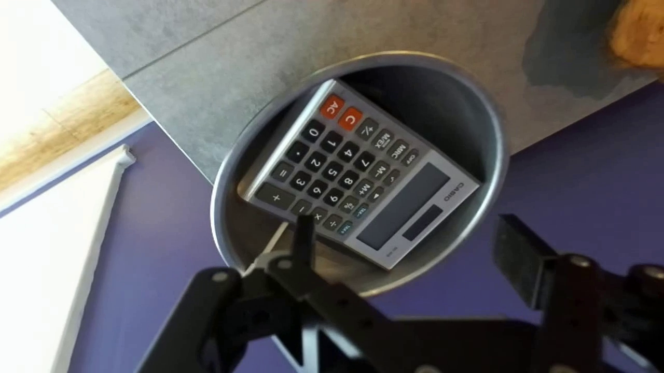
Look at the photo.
Q: distance camera pixel (549, 242)
A: 31.8 cm.
Q: distance the thin pale stick near (274, 239) and the grey calculator near (363, 166)
A: 8.2 cm.
Q: Compare the depth of the thin pale stick near (274, 239) and pixel (388, 272). Which is farther?
A: Pixel (388, 272).
Q: i need the depth for the grey calculator near (363, 166)
A: 25.5 cm.
Q: What is the Euclidean distance between pixel (69, 59) and the silver bowl near (498, 140)?
A: 103.8 cm.
